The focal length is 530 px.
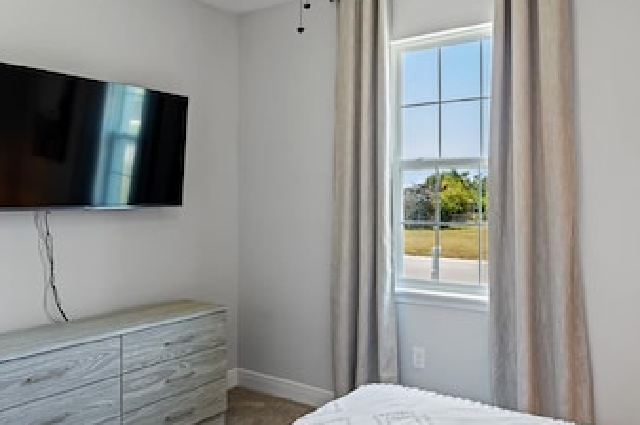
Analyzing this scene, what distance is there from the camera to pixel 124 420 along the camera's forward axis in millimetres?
2753

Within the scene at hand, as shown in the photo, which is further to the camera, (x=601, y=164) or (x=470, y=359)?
(x=470, y=359)

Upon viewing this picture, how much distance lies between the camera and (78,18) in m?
3.11

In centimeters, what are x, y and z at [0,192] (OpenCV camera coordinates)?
(-145, -9, 260)

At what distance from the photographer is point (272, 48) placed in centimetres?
381

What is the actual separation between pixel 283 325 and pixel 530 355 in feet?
5.79

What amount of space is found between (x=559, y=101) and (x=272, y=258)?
2189mm

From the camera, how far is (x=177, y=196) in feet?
11.2

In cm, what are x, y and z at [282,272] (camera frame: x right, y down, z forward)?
(-25, 42, 379)

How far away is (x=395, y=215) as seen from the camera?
330 centimetres

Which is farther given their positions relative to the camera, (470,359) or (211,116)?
(211,116)

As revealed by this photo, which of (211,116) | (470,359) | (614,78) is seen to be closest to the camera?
(614,78)

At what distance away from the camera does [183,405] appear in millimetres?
3030

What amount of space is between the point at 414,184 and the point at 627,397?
1.62 metres

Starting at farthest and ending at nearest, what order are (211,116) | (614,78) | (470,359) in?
(211,116), (470,359), (614,78)

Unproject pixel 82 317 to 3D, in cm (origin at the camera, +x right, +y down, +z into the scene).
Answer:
(-130, 59, 310)

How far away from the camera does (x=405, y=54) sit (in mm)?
3286

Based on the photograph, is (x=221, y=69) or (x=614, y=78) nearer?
(x=614, y=78)

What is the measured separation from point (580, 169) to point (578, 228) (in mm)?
295

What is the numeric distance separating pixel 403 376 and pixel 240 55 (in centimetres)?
255

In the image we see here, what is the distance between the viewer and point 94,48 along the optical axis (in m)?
3.18

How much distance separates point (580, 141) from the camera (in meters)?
2.54

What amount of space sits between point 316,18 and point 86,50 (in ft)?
4.61
